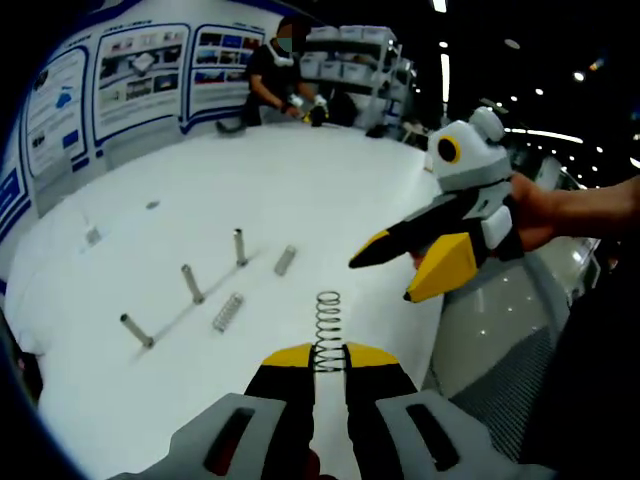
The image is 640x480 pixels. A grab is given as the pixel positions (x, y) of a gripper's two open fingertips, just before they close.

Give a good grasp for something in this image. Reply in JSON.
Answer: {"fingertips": [[274, 257], [297, 266]]}

